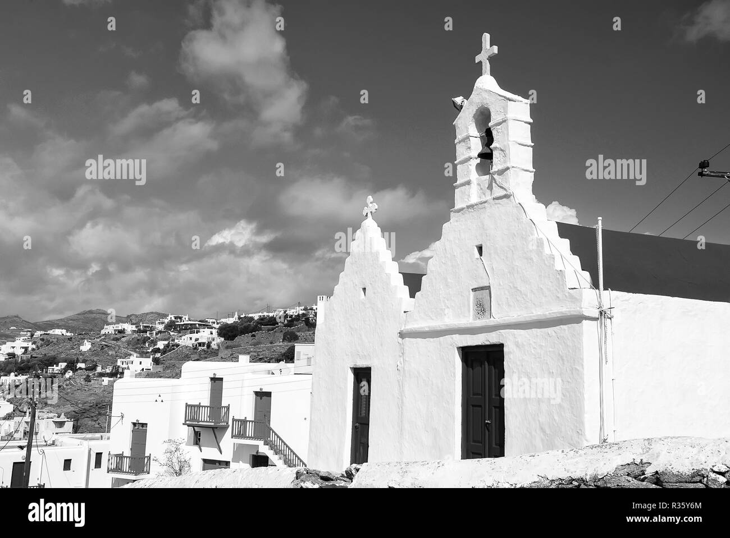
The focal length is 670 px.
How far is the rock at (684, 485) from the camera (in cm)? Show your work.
Edges: (662, 485), (705, 485)
Physical span ≈ 34.5 cm
Span in the image = 705 - 662 = 43 px
Distance = focal length * physical span / span in the image = 670 * 34.5 / 43 = 537.6 cm
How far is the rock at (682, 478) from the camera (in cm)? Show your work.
Edges: (658, 478), (704, 478)
Physical span ≈ 37.3 cm
Span in the image = 704 - 658 = 46 px
Distance = focal length * physical span / span in the image = 670 * 37.3 / 46 = 543.3 cm
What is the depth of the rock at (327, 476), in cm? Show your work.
Edges: (318, 476), (338, 477)
Physical span ≈ 23.6 cm
Span in the image = sqrt((338 - 318)^2 + (477 - 476)^2) = 20 px
Distance = focal length * physical span / span in the image = 670 * 23.6 / 20 = 790.6 cm
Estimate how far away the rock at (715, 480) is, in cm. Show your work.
Edges: (704, 477), (729, 486)
Physical span ≈ 21.1 cm
Span in the image = sqrt((729 - 704)^2 + (486 - 477)^2) = 27 px
Distance = focal length * physical span / span in the image = 670 * 21.1 / 27 = 523.6 cm
